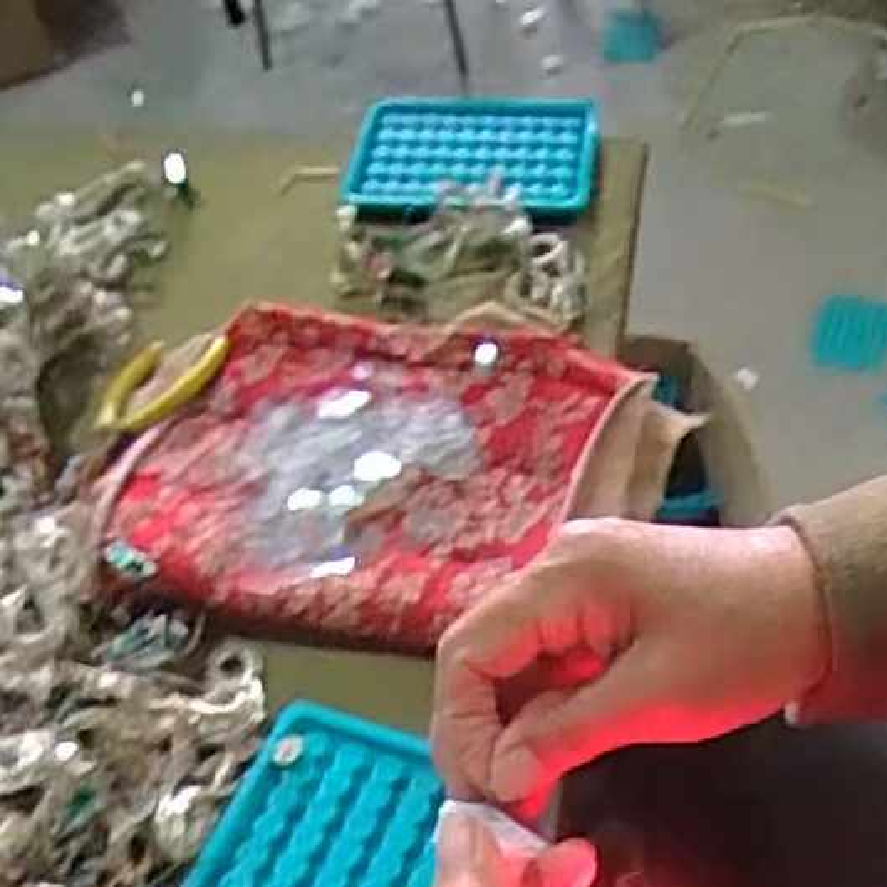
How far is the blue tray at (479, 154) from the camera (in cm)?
65.5
